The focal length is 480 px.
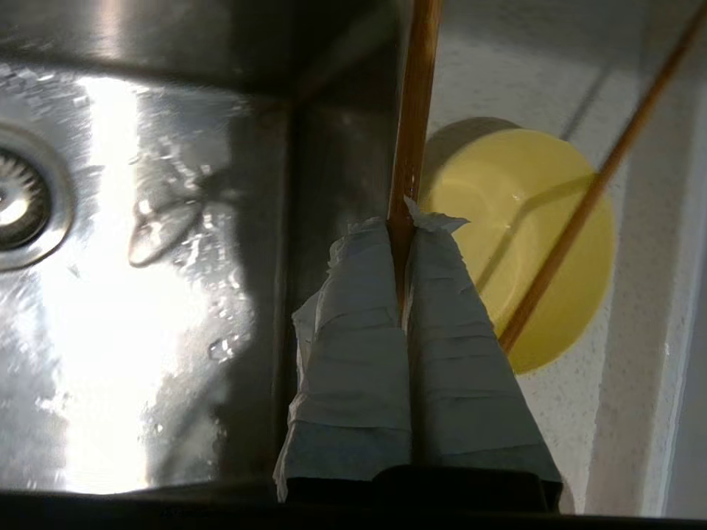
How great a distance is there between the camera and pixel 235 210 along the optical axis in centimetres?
43.8

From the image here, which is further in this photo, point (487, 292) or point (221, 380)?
point (221, 380)

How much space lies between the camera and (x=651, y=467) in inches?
12.00

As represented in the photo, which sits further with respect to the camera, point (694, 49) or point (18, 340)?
point (18, 340)

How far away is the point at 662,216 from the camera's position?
0.29m

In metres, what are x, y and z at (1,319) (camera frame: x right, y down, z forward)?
(-0.290, 0.044, 0.384)

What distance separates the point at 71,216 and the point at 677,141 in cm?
44.6

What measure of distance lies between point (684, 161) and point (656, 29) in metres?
0.09

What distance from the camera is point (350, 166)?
324 millimetres

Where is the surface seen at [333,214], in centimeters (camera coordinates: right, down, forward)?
(-1.5, -3.7, 35.3)

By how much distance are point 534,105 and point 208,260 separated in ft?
0.98

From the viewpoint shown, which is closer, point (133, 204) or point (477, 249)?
point (477, 249)

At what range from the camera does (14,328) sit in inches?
15.29

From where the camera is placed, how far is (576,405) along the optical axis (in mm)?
322

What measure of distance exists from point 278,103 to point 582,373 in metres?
0.34

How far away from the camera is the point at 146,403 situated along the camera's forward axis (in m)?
0.43

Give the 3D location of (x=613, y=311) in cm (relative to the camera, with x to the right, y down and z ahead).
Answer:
(17.6, 3.1, 32.0)

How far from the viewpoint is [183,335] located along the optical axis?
43.5 centimetres

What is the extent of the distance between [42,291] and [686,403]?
0.48 metres

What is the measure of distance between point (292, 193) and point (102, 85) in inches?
7.05

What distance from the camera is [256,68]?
383 millimetres
